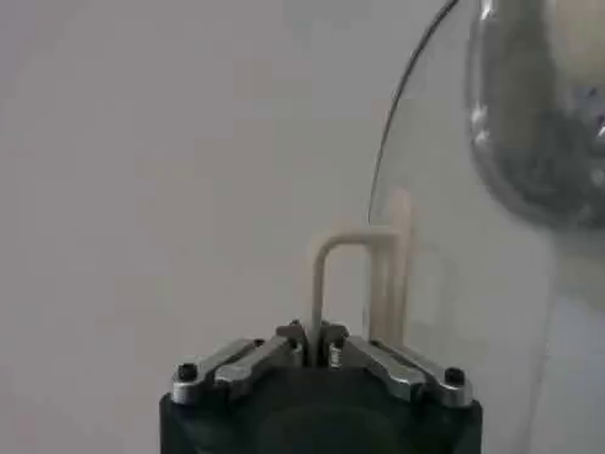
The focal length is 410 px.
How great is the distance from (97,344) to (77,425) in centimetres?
12.2

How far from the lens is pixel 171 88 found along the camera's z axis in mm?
477

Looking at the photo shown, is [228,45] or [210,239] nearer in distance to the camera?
[228,45]

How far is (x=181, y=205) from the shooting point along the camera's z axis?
504mm

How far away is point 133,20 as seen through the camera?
46.2 cm

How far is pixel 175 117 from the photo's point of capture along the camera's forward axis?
0.48 metres

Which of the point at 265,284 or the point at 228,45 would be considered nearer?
the point at 228,45

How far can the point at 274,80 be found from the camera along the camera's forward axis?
0.48 meters

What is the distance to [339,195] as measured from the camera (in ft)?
1.65

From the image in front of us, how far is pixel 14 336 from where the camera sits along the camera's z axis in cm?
52.1

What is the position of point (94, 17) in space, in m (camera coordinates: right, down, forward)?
(-0.242, -0.243, 0.461)

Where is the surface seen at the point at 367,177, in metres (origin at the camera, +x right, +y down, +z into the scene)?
(0.080, -0.061, 0.502)

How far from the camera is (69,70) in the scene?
472 mm

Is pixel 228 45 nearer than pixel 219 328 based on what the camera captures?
Yes

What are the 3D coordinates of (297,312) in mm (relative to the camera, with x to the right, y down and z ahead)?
(-7, 111, 526)

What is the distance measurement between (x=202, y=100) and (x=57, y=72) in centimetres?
17.6

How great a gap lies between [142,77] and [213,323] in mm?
316

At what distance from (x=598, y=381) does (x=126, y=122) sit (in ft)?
1.95

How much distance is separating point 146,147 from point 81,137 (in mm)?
79

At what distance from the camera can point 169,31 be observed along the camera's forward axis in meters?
0.47

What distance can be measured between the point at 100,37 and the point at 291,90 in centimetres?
23.1
